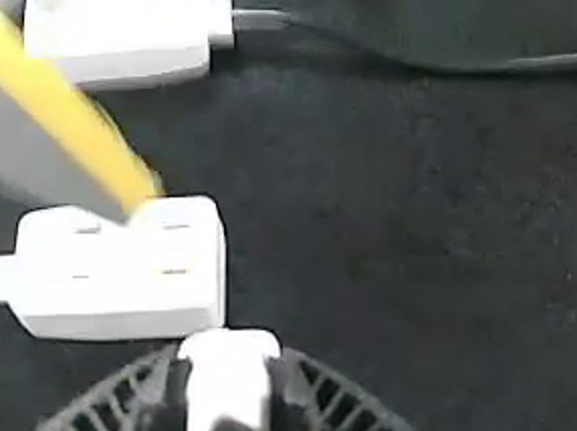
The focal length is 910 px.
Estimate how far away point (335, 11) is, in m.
0.262
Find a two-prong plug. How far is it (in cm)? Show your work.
Location: (226, 383)
Edges: (186, 417), (269, 417)
Size in the image = 269 − 186 = 83 px
Real size ≈ 1.1 cm
Distance from the camera = focal length × real size ÷ size in the image = 910 × 1.1 ÷ 83 = 12.1 cm
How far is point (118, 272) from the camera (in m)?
0.207
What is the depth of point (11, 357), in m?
0.220
